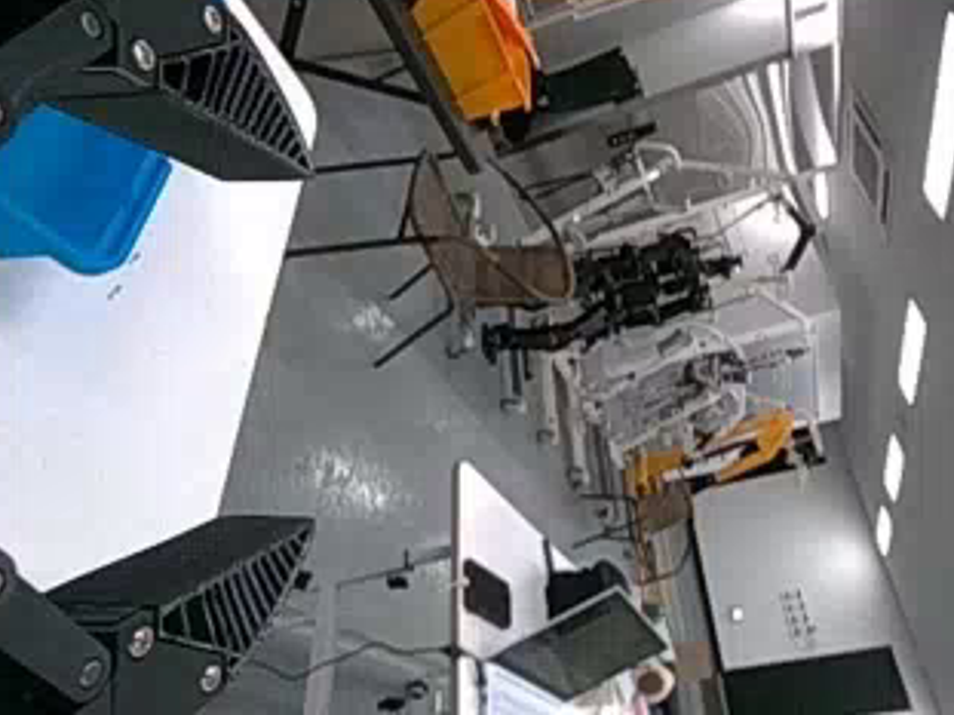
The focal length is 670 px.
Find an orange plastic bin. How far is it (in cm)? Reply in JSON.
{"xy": [477, 35], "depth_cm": 139.8}
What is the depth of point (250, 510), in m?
1.692
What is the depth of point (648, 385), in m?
5.332
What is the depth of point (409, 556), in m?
1.186
